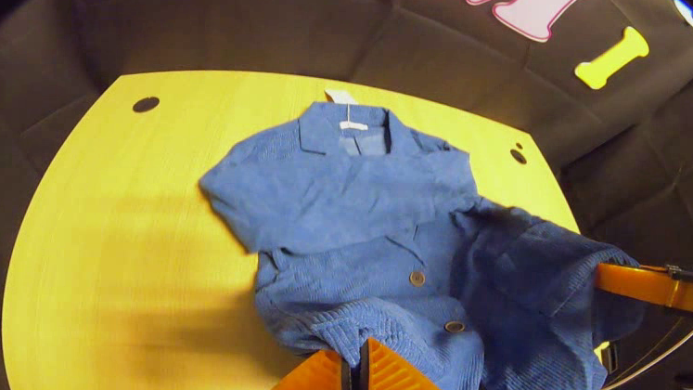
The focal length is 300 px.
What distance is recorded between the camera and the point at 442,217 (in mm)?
445

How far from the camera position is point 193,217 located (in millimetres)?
366

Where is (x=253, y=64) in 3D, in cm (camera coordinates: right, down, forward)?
(-20.2, -33.6, 58.1)

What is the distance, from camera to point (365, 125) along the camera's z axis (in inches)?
21.77

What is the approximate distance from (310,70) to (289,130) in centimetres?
23.0

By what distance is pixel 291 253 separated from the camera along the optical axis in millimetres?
344

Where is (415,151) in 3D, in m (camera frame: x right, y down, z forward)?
(0.124, -0.092, 0.528)

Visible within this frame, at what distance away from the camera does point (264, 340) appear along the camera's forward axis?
0.29 m

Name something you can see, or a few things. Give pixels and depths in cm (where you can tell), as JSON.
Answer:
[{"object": "yellow table", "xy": [112, 253]}, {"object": "blue corduroy jacket", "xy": [354, 206], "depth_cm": 41.1}]

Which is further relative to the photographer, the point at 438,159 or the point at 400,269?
the point at 438,159

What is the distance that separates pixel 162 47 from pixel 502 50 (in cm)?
72.2

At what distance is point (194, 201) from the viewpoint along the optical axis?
15.05 inches

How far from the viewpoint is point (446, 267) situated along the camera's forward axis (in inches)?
15.34

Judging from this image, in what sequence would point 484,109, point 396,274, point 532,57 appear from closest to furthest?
point 396,274
point 532,57
point 484,109

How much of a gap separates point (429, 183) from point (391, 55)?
1.102 feet

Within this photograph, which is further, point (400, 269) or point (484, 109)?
point (484, 109)

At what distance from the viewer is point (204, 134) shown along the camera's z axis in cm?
46.9

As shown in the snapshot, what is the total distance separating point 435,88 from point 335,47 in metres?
0.26
